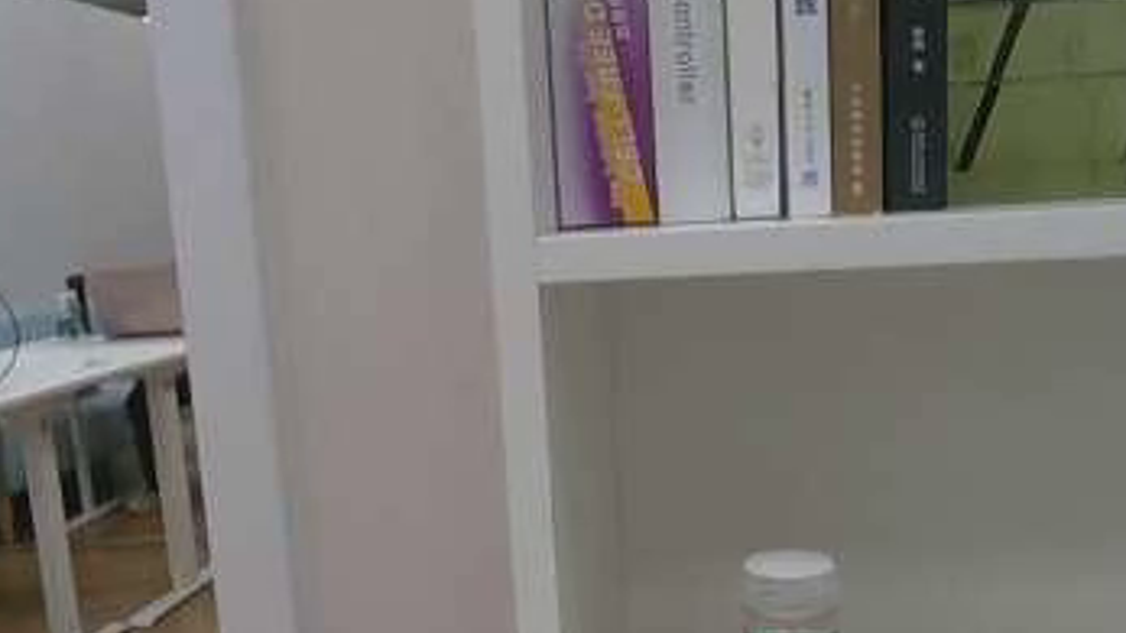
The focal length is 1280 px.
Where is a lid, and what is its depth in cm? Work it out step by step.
Location: (786, 582)
Opposite edges: (744, 584), (838, 584)
Apparent span = 838 − 744 = 94 px
Physical span ≈ 3.9 cm
Depth = focal length × physical span / apparent span = 1280 × 3.9 / 94 = 53.1 cm
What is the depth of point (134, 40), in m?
5.880
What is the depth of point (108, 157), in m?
5.691
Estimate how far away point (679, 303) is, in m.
0.731
